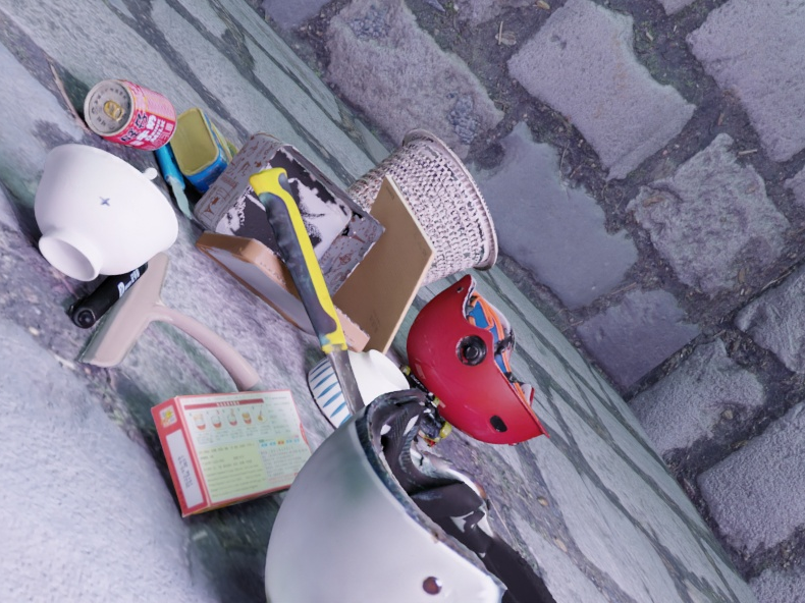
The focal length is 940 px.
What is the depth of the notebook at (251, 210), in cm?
121.3
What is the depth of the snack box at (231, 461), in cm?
68.6
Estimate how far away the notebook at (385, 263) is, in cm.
107.8
